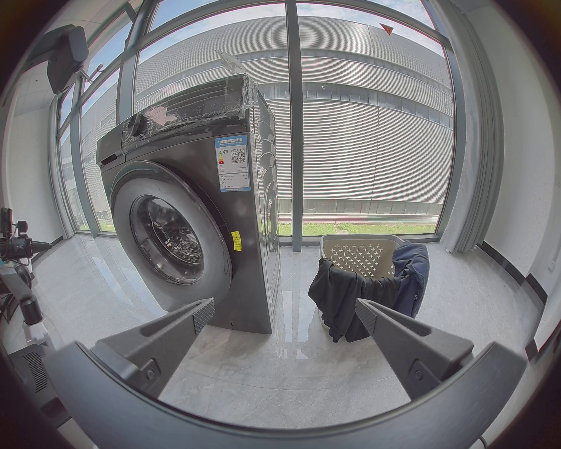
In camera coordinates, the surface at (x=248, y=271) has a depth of 39.7 cm.
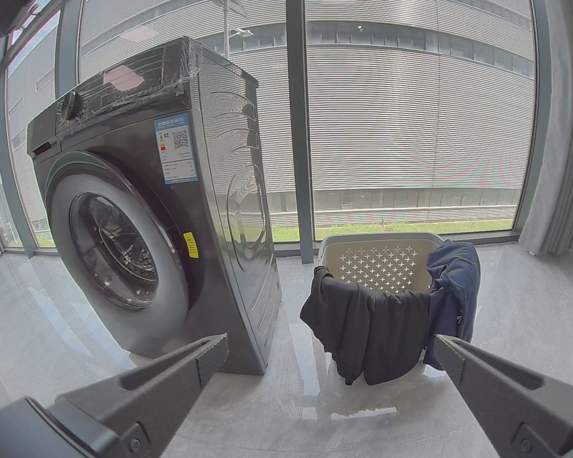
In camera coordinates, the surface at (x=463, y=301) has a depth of 36.6 cm.
